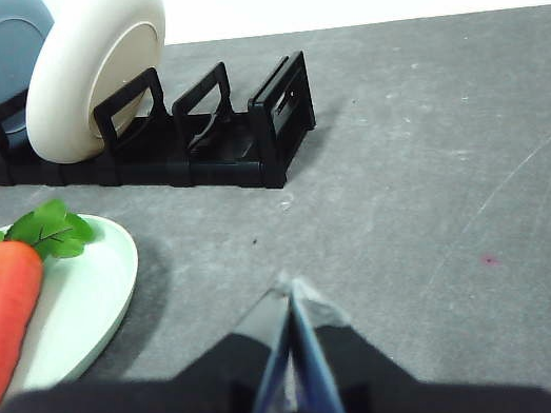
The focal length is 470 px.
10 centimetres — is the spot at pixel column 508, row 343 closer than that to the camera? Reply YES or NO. NO
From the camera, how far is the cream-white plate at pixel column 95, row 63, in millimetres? The depth is 386 millimetres.
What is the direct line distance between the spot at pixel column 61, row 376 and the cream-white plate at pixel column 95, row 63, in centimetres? I'd say 24.3 centimetres.
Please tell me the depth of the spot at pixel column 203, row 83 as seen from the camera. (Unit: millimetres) Roughly 433 millimetres.
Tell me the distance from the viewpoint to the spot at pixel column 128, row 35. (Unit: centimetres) The depth is 41.2 centimetres.
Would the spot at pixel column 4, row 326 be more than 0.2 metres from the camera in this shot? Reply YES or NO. YES
